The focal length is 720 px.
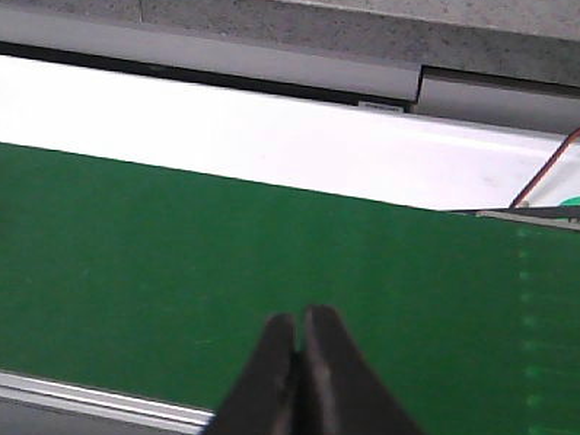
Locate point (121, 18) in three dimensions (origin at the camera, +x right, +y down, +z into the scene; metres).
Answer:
(-0.135, -0.161, 0.570)

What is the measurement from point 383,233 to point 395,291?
40 mm

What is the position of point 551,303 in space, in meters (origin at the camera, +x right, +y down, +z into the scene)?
(0.131, 0.043, 0.365)

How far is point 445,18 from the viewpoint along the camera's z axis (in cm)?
52.0

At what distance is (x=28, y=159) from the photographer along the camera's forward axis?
1.405 feet

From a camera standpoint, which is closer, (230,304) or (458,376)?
(458,376)

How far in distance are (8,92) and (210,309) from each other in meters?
0.342

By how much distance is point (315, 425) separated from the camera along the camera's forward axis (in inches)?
3.55

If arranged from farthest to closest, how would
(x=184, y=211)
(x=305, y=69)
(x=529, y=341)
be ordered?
(x=305, y=69)
(x=184, y=211)
(x=529, y=341)

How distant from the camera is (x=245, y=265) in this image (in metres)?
0.376

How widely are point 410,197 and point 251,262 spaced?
0.184 meters

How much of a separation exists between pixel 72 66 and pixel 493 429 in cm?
47.3

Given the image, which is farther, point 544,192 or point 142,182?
point 544,192

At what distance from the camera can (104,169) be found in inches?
16.67

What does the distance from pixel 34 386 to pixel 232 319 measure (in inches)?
3.67

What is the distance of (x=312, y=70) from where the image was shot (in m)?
0.591

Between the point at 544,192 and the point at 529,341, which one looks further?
the point at 544,192

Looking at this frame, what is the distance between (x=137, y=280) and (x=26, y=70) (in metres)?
0.331

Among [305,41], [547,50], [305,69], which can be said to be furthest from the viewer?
[305,69]

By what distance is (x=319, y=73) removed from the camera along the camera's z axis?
592 millimetres

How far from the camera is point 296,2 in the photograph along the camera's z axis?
1.740ft

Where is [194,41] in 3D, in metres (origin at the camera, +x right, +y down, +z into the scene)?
(-0.080, -0.147, 0.592)

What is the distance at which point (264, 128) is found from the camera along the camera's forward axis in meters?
0.572
